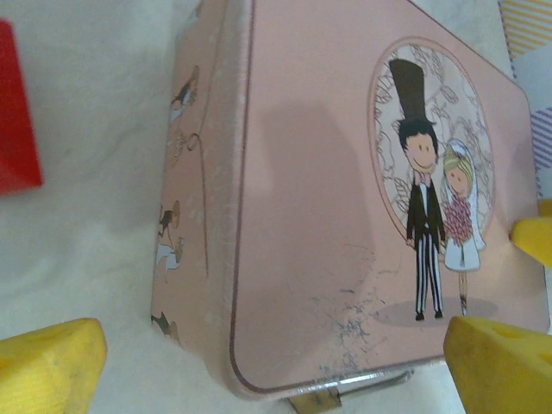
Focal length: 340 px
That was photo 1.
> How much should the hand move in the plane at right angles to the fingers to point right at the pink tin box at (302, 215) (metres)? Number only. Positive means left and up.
(-0.010, 0.019)
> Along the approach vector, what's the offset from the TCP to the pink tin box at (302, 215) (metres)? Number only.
0.035
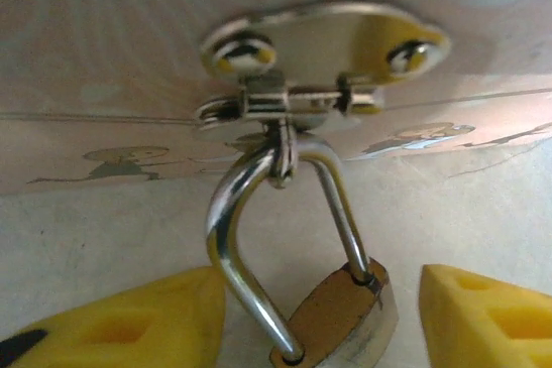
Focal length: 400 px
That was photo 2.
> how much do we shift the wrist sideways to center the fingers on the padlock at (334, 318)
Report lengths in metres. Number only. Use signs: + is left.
-0.003
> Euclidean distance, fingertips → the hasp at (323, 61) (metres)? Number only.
0.068
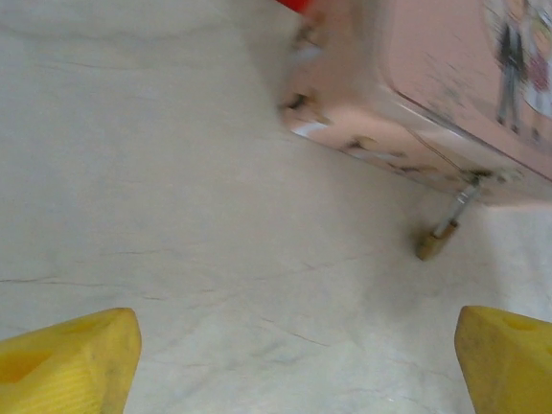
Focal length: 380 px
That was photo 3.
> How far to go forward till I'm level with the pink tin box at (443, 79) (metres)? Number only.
0.115
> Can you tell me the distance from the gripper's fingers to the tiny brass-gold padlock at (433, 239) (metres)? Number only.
0.199
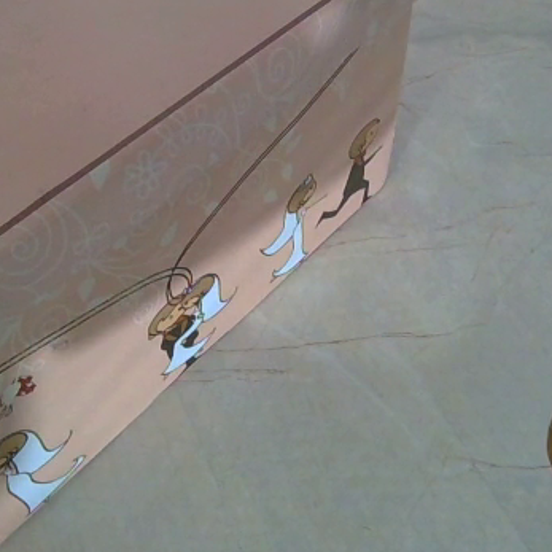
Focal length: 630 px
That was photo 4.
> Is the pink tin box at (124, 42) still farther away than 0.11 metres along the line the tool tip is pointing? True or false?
False
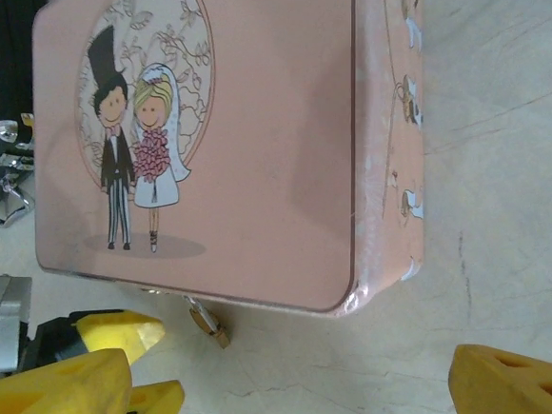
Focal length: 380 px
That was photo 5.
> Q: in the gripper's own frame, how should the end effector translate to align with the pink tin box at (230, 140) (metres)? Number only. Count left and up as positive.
(0.023, 0.036)
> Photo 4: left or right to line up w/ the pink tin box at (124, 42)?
left
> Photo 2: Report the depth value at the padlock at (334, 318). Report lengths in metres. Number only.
0.079
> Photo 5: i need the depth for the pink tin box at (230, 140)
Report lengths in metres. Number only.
0.154
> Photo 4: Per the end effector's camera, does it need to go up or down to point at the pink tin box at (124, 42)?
up
